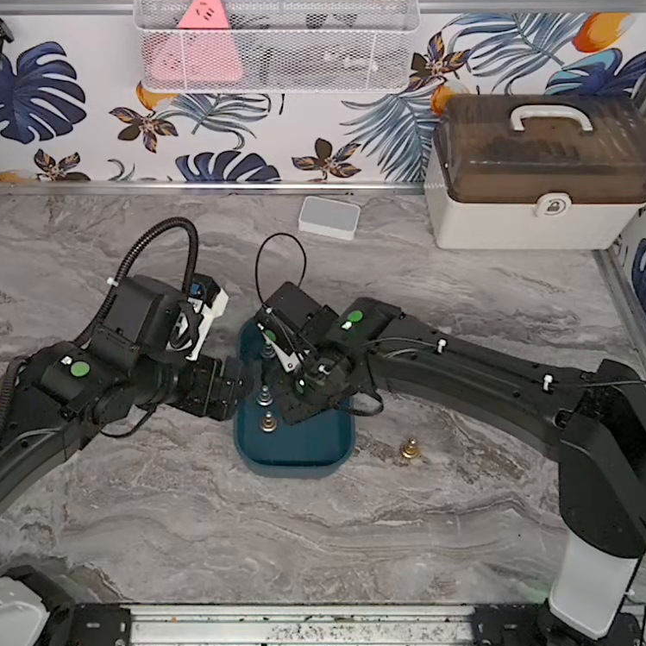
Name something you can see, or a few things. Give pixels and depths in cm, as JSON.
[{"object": "small white square box", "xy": [332, 217], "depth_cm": 117.4}, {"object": "white box with brown lid", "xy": [492, 185], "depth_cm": 104.3}, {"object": "aluminium base rail", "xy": [215, 643], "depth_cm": 77.4}]
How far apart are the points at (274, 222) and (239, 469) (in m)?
0.470
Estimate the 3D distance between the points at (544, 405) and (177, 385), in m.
0.349
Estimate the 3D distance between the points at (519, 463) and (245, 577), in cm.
41.2
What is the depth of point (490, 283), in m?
1.110
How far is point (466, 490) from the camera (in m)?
0.878
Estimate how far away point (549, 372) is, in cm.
51.8
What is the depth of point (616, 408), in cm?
51.6
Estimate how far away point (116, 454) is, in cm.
91.3
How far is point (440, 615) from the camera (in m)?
0.792
